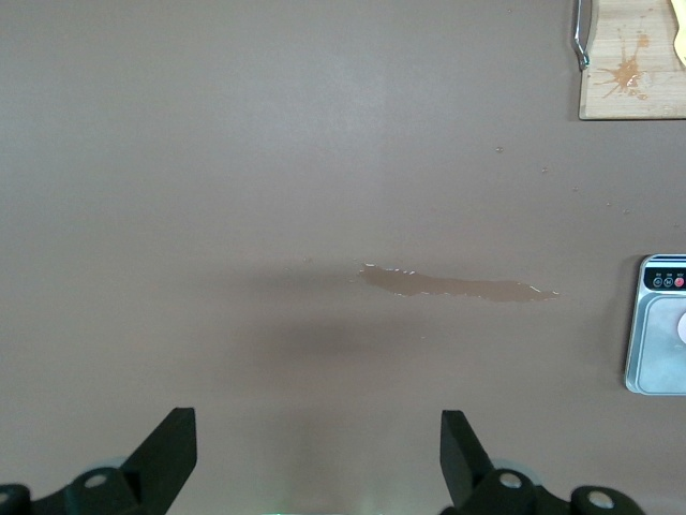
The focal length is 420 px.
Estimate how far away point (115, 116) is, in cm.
53.9
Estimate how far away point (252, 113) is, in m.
0.537
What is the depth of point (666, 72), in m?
0.517
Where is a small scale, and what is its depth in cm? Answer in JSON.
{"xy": [656, 358], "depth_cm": 56.7}
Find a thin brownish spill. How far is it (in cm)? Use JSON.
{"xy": [403, 283], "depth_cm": 58.2}
